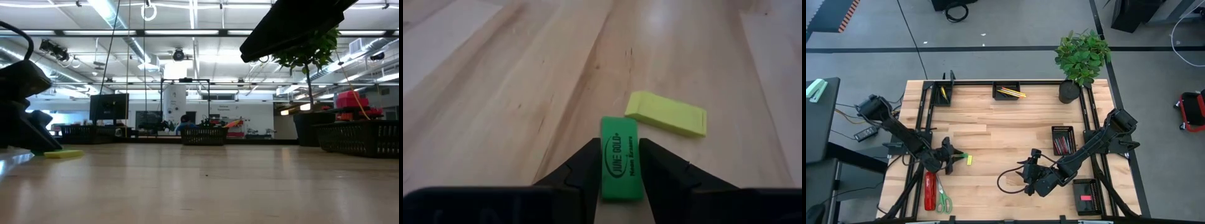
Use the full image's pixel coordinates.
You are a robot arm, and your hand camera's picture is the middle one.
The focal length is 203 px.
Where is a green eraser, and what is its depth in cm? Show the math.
Position in the image: (621, 157)
Endpoints: (621, 117), (622, 200)
Span in pixels = √((622 - 621)² + (200 - 117)²) = 83 px
Physical span ≈ 4.6 cm
Depth = focal length · physical span / span in pixels = 203 · 4.6 / 83 = 11.3 cm
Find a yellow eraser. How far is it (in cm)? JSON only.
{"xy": [668, 114], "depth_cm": 12.8}
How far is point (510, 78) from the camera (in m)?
0.14
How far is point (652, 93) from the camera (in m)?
0.14
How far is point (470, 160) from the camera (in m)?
0.10
